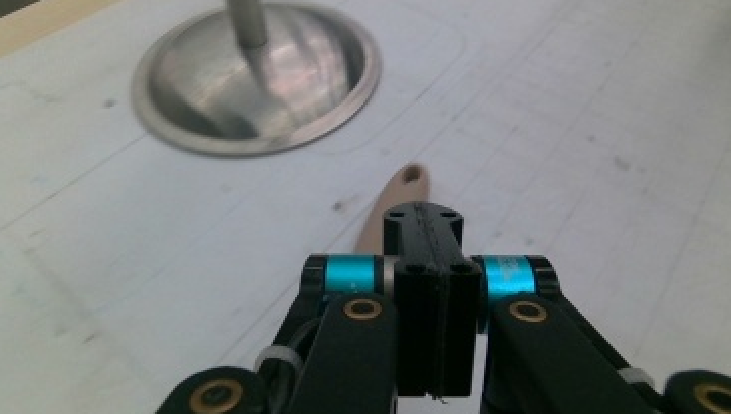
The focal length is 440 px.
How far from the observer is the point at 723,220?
19.9 cm

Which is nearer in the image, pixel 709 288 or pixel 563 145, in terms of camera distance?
pixel 709 288

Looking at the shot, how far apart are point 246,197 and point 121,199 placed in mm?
60

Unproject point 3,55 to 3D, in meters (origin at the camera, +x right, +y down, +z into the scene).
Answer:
(-0.240, -0.100, 0.296)

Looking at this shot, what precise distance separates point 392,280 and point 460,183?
0.148 metres

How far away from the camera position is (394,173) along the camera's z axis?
0.719ft

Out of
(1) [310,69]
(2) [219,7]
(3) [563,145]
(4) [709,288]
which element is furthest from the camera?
(2) [219,7]

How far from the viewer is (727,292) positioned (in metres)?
0.177

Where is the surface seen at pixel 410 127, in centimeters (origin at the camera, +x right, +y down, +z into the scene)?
(2.5, -4.3, 23.8)

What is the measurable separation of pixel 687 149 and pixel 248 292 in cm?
23.3

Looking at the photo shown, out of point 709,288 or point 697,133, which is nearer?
point 709,288

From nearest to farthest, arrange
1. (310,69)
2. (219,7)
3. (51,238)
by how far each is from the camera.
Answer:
(51,238)
(310,69)
(219,7)

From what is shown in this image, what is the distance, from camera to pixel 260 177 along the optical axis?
0.721 ft

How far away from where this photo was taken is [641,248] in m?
0.191

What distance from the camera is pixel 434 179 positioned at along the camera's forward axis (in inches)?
8.55

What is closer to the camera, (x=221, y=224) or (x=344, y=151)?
(x=221, y=224)

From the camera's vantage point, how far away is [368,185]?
0.215 metres

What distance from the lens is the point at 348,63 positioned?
0.266 m

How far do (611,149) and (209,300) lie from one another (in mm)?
211

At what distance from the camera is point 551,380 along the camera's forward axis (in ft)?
0.168

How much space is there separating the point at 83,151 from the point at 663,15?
37.8 centimetres

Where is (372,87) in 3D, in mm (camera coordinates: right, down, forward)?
(4, -69, 256)

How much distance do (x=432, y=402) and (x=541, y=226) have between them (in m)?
0.095
